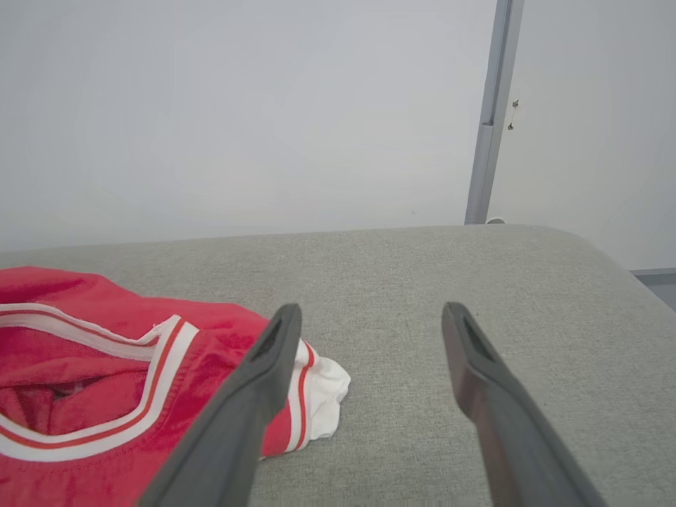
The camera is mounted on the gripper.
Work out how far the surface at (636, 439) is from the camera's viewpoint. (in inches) I'd say 8.1in.
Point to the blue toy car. I can't find the blue toy car in this picture.
